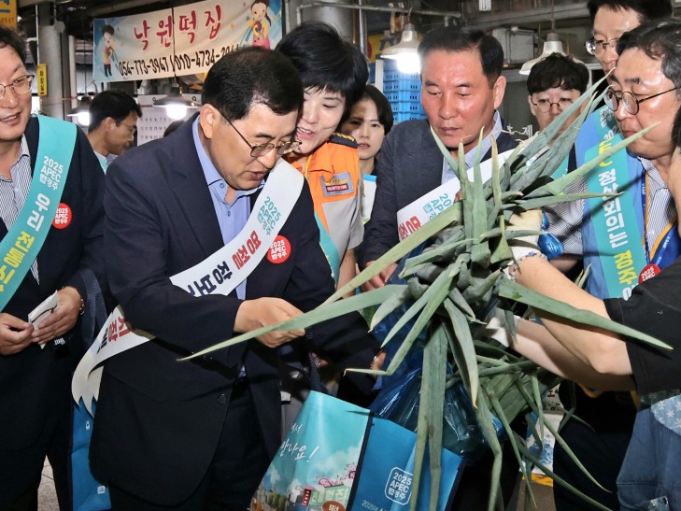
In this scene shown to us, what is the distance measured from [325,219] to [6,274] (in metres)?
0.86

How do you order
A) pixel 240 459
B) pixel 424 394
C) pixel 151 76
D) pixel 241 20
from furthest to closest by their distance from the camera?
pixel 151 76, pixel 241 20, pixel 240 459, pixel 424 394

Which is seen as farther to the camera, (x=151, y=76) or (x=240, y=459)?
(x=151, y=76)

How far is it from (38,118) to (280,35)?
411 cm

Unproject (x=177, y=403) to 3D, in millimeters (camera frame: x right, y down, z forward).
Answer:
(-349, 317, 2074)

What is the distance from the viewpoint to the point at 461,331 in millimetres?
1365

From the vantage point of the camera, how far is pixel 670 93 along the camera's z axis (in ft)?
6.01

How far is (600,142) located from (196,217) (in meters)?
0.88

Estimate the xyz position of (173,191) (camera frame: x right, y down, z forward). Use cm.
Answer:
(-35, -13, 203)

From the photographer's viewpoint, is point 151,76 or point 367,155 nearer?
point 367,155

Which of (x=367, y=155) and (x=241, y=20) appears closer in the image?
(x=367, y=155)

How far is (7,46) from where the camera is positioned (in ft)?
8.11

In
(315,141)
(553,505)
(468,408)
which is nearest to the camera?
(468,408)

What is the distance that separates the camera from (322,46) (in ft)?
8.59

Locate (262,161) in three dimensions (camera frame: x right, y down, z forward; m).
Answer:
(-0.16, -0.20, 2.02)

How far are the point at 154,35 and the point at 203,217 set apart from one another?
20.7ft

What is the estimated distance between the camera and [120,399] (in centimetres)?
215

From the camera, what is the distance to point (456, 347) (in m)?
1.49

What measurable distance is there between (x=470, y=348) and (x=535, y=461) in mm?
428

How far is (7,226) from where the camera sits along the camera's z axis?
2423 mm

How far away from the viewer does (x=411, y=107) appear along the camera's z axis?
6.96 meters

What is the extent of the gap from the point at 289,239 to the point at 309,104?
23.6 inches

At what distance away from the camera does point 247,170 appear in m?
2.03
